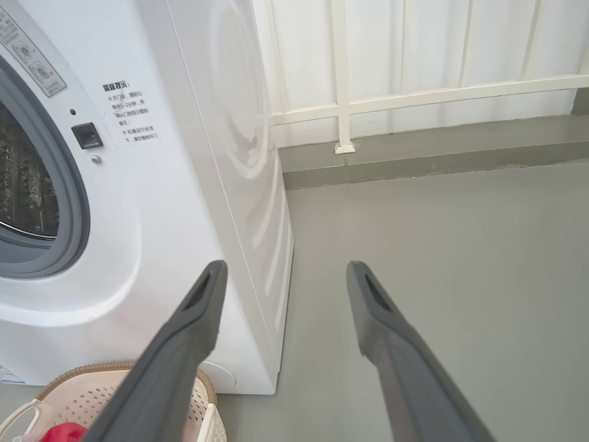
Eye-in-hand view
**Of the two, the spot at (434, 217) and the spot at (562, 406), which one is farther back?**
spot at (434, 217)

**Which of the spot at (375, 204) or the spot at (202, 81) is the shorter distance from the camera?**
spot at (202, 81)

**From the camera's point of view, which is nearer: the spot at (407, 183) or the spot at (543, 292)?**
spot at (543, 292)

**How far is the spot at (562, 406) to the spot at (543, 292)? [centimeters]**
24.1

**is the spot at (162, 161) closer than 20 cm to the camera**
No.

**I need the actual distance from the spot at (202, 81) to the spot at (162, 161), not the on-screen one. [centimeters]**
10.1

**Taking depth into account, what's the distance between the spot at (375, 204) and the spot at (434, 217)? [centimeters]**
17.5

